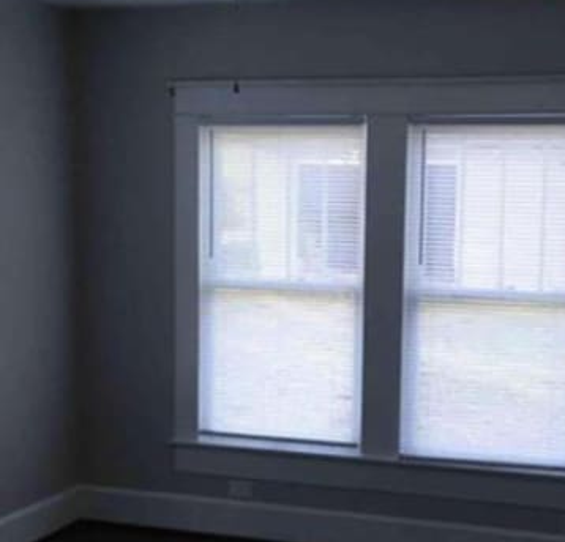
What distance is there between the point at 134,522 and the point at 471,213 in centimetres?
234

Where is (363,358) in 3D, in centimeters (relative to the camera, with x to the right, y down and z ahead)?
(38, 41, 455)

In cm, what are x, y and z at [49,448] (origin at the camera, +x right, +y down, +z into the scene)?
(-117, 89, 490)

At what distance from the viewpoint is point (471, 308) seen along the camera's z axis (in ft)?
14.5

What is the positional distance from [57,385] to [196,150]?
138 centimetres

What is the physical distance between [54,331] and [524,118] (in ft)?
8.21

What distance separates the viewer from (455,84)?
14.2ft

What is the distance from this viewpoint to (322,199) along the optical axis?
4.59 meters

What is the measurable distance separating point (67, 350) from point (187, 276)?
753 millimetres

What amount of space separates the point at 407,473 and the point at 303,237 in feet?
4.02

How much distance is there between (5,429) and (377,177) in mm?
2093

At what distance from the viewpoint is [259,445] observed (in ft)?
15.7

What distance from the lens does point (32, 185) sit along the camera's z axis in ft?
15.5

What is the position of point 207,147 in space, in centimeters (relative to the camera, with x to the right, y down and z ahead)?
(-36, -60, 479)

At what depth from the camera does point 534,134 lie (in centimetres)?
426

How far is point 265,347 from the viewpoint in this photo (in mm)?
4762

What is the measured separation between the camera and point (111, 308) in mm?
5024

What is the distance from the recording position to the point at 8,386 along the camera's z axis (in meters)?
4.59
